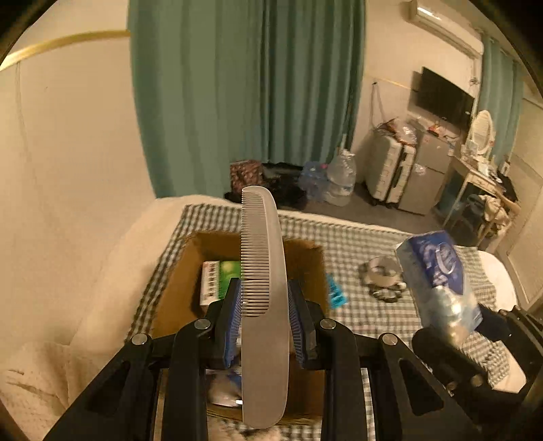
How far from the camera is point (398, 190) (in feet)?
5.014

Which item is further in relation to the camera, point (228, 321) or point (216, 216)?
point (216, 216)

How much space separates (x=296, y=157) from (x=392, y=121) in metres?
1.045

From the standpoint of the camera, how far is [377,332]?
0.348 metres

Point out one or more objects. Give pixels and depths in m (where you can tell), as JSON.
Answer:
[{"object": "grey metal comb", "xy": [263, 271], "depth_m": 0.117}, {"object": "open cardboard box", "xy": [176, 281], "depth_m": 0.285}, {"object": "tissue pack", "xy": [437, 275]}, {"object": "blue packet", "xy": [335, 291], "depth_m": 0.413}]

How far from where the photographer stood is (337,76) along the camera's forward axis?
140.3cm

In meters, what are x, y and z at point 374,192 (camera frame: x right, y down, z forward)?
(0.976, -0.346, 1.621)

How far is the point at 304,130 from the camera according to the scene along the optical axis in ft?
5.989

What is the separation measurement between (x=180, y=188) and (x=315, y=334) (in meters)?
0.889

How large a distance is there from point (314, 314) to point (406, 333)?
0.426 m

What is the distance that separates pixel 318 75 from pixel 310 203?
120.5cm

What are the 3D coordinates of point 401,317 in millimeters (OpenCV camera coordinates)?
(311, 192, 367)

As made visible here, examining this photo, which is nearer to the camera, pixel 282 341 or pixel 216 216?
pixel 282 341

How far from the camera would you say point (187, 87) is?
657 millimetres

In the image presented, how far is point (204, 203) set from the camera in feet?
1.940

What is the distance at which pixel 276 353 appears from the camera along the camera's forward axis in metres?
0.092

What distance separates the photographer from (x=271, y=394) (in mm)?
80

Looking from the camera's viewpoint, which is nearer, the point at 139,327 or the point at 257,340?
the point at 257,340
